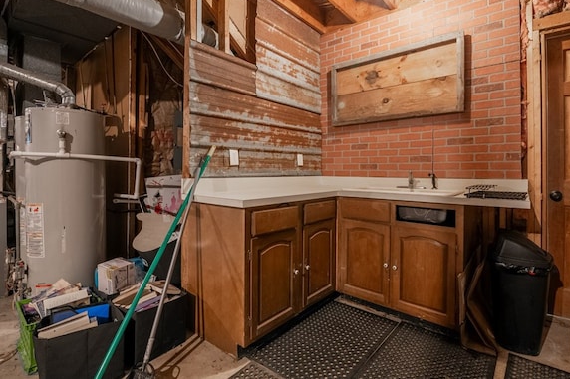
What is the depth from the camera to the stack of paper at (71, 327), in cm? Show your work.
Edge pixels: (37, 337), (96, 318)
Real size parallel to the image plane ≈ 30.3 cm
Apparent size = √((96 - 37)² + (337 - 318)²) = 62 px
Focal length ≈ 290 px
Depth = focal length · real size / apparent size = 290 · 30.3 / 62 = 141.7 cm
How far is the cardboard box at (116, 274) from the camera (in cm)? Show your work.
Edge pixels: (96, 275), (136, 275)
Real size parallel to the image plane ≈ 27.6 cm
Apparent size = 136 - 96 = 40 px
Depth = focal length · real size / apparent size = 290 · 27.6 / 40 = 200.1 cm
